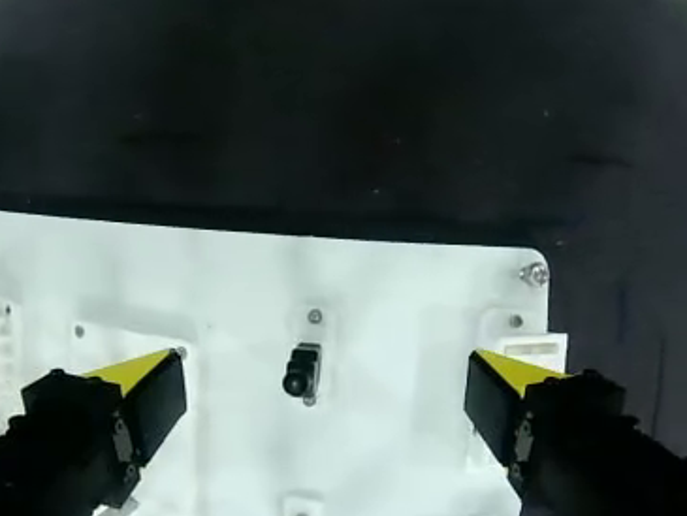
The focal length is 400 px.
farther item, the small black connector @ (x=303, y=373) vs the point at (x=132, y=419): The small black connector @ (x=303, y=373)
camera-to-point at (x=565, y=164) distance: 16 cm
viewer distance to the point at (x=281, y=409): 14 cm
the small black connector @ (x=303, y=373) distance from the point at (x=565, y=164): 14 cm
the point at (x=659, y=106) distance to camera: 16 cm
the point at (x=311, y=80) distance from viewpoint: 16 cm
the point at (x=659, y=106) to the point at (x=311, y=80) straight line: 19 cm
